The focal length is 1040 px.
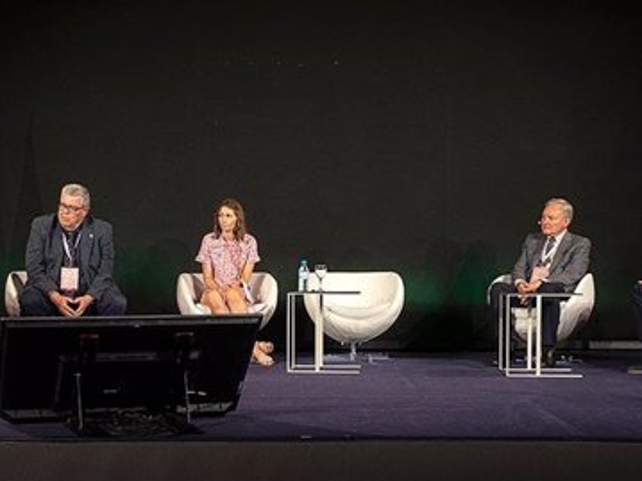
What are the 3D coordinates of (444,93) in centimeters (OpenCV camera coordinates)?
(90, -108, 786)

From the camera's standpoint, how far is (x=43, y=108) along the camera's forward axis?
761cm

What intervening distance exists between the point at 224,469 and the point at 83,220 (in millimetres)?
3042

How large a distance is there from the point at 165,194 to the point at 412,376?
2576 millimetres

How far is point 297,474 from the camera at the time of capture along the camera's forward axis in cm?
335

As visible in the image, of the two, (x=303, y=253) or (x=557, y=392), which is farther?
(x=303, y=253)

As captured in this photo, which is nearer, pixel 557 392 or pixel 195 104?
pixel 557 392

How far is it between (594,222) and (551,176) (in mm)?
467

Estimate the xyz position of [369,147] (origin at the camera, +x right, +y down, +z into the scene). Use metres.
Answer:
(0.35, -0.69, 7.80)

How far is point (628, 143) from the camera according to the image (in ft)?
26.0

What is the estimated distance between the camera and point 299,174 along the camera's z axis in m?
7.76

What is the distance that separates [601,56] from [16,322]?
566 cm

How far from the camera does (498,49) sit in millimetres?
7877

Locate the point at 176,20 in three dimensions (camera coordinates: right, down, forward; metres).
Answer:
(-1.07, -1.63, 7.69)

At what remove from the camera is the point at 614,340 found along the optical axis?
8015 millimetres

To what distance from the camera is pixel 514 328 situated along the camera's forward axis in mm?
6819

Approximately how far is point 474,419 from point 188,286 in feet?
9.81

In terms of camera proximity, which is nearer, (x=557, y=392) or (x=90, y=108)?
(x=557, y=392)

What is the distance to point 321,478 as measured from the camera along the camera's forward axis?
3.35 m

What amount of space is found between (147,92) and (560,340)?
342cm

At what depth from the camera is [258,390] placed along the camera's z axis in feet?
17.3
